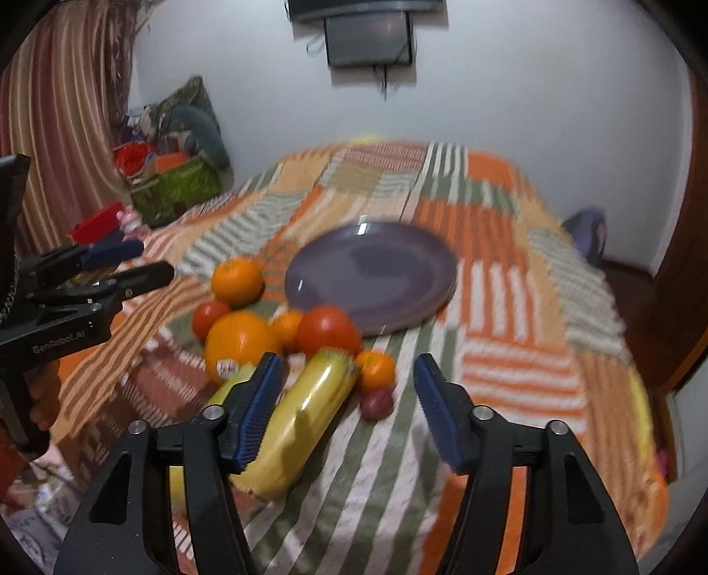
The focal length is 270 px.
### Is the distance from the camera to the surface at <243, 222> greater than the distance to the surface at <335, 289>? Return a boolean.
True

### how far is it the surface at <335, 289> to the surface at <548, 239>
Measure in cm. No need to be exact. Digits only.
38

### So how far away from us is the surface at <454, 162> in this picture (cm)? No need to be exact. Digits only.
56

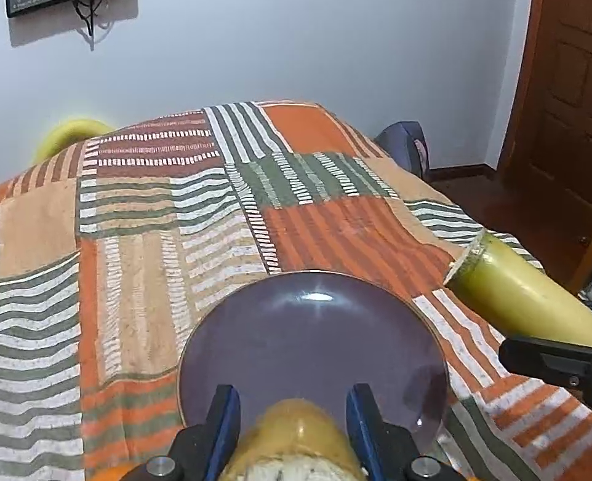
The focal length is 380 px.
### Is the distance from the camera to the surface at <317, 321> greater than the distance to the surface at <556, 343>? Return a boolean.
True

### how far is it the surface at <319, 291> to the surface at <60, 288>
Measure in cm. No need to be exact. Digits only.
26

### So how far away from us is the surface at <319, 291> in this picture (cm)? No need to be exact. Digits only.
31

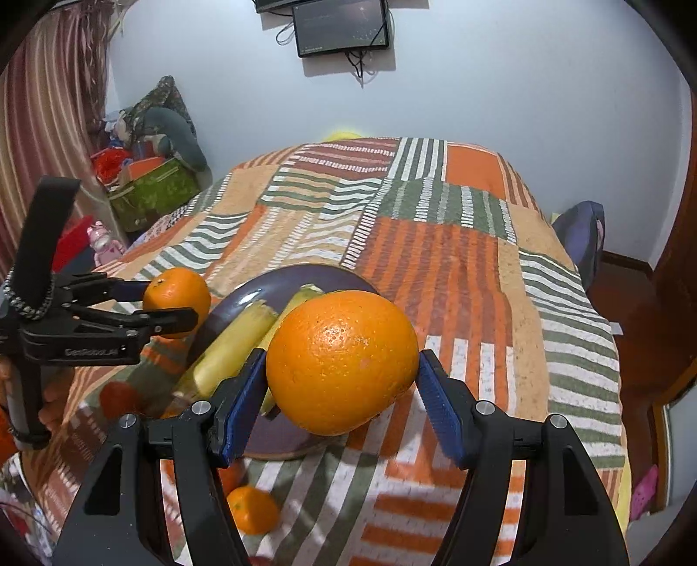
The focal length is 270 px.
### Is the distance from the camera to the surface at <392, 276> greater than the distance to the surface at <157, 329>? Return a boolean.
True

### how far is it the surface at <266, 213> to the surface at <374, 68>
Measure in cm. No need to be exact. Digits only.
97

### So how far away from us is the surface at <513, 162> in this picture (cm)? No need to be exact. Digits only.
96

